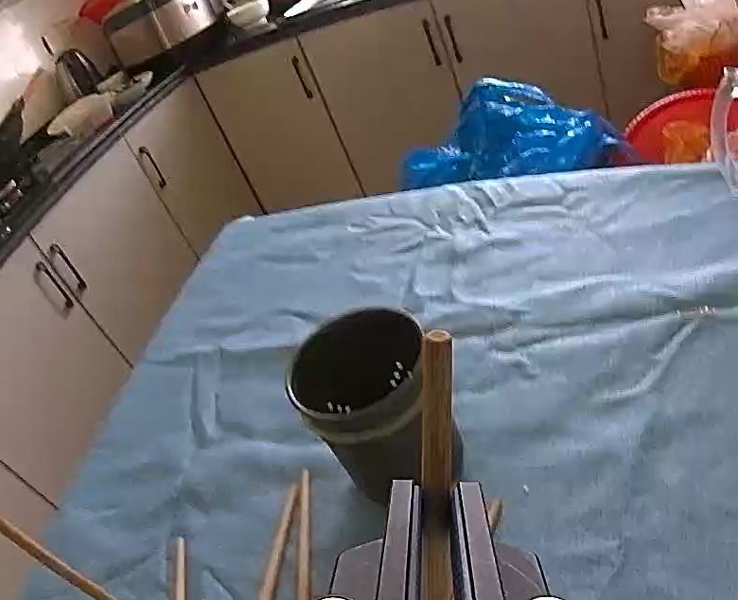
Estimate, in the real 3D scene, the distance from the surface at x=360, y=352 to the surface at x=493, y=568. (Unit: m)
0.259
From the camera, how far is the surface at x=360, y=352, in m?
0.345
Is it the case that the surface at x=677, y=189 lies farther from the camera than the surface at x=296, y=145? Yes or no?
no
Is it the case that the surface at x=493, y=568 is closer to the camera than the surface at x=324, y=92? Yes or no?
yes
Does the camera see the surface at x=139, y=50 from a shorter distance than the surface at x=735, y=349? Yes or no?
no
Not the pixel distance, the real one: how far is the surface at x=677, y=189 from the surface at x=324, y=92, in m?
1.218
